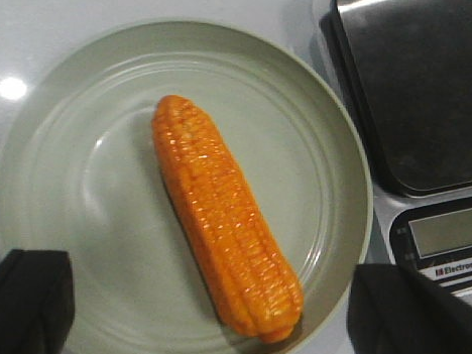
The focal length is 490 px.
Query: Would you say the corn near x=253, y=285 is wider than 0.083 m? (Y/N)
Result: N.
